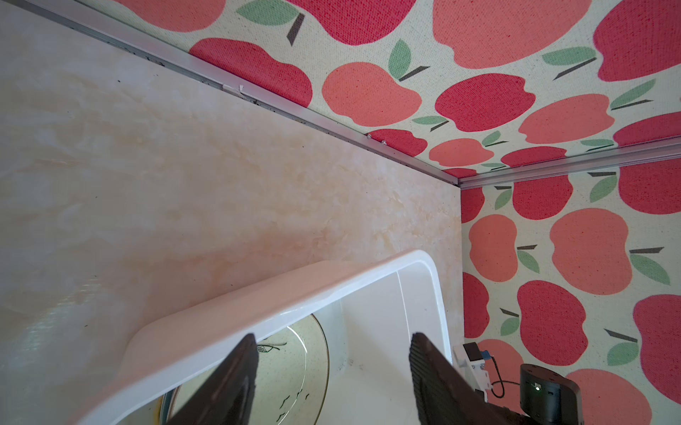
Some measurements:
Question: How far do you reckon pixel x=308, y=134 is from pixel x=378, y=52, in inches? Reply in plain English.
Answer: In the real scene, pixel x=308, y=134 and pixel x=378, y=52 are separated by 6.1 in, point to point.

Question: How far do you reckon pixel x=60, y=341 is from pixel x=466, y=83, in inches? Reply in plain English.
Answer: In the real scene, pixel x=60, y=341 and pixel x=466, y=83 are separated by 22.3 in, point to point.

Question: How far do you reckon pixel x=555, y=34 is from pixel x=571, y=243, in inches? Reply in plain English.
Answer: In the real scene, pixel x=555, y=34 and pixel x=571, y=243 are separated by 20.6 in, point to point.

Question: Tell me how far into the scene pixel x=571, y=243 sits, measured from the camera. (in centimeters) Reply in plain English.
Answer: Measured from the camera, pixel x=571, y=243 is 59.4 cm away.

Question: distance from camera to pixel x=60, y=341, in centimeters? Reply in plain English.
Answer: The camera is separated from pixel x=60, y=341 by 21.6 cm.

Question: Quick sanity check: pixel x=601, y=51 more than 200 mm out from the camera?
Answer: Yes.

